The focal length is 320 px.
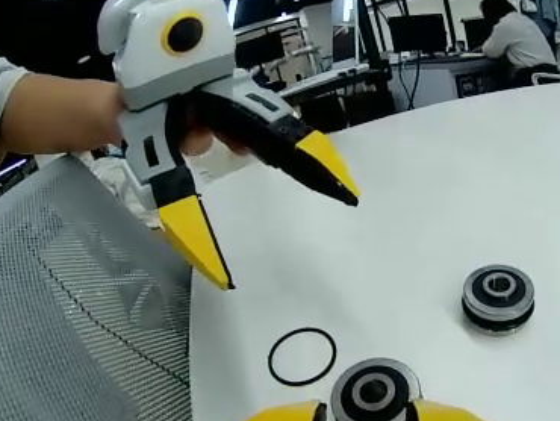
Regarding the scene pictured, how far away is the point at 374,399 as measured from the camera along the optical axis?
0.117 meters

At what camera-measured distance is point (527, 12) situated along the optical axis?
54.88 inches

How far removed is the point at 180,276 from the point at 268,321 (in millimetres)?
144

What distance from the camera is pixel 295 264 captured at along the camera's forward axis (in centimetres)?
27.0

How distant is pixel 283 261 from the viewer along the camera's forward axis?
281mm

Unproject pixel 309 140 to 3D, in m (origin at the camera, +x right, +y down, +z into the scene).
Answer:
(0.016, -0.041, 0.184)

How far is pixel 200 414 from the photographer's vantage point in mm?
164

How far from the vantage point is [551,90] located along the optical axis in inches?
23.10

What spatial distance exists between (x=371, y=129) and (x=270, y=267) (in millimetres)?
408

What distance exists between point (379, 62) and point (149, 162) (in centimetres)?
74.3

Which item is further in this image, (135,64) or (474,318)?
(135,64)

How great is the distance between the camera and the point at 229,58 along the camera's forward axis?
19.9 cm

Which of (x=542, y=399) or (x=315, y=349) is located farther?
(x=315, y=349)

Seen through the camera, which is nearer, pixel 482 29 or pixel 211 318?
pixel 211 318

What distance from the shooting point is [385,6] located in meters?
4.054

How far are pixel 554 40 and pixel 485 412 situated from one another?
2.497 meters

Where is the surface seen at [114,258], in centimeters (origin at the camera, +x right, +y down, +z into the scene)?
(-16.3, 3.9, 27.9)

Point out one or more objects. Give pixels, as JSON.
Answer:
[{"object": "loose black rubber ring", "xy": [300, 355]}]
